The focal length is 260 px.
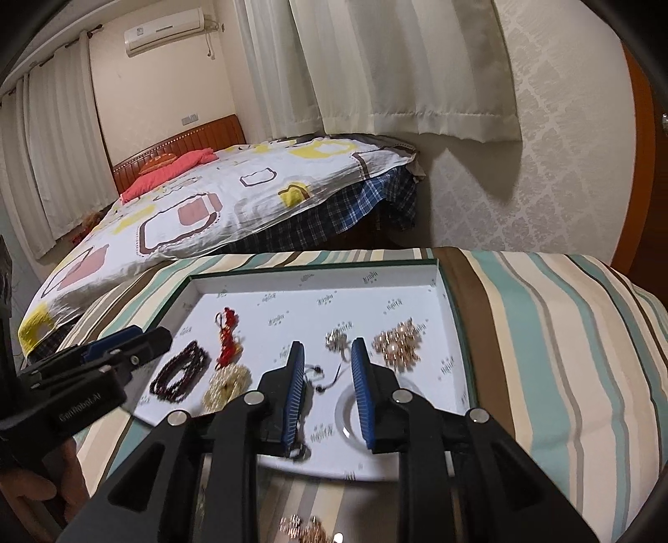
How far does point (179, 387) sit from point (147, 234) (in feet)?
1.839

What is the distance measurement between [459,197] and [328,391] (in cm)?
76.8

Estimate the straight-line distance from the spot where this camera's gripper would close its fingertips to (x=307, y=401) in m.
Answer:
0.086

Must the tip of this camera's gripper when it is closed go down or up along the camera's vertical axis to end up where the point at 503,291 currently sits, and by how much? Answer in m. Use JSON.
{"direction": "up", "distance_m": 0.031}

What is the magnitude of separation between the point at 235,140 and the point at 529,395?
2761mm

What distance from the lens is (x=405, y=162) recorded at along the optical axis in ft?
2.357

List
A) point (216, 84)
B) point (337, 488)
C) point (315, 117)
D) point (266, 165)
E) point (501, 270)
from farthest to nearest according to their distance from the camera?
point (216, 84)
point (315, 117)
point (266, 165)
point (501, 270)
point (337, 488)

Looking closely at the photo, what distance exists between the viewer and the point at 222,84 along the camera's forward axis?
1841 millimetres

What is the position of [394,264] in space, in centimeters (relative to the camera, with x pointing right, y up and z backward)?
(7.2, 2.3, -26.2)

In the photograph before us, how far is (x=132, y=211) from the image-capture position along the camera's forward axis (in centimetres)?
89.1

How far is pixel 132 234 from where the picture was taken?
1.901 feet

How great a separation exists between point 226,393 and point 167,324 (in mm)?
148

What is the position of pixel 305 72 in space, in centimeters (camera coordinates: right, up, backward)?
(-9.4, 98.4, -86.9)

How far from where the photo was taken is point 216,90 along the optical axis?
184.4cm

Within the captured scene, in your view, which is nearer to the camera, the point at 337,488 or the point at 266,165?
the point at 337,488

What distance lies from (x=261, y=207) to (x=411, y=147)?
1.774ft

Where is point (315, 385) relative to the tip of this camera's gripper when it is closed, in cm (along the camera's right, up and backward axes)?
(-0.9, -4.7, -7.4)

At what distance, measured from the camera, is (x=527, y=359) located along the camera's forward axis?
0.168m

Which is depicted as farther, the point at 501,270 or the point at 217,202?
the point at 217,202

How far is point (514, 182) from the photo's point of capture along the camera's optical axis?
1.682 feet

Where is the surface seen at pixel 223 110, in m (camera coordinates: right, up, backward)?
(-1.045, 1.790, -2.007)

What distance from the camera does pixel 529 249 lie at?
560mm

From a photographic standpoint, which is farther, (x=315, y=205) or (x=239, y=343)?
(x=315, y=205)

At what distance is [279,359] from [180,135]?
260.8 cm

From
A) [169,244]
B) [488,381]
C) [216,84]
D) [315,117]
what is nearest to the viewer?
[488,381]

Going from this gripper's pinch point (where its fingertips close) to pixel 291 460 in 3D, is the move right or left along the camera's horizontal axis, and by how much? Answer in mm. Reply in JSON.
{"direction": "left", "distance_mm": 26}

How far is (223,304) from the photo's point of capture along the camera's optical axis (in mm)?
313
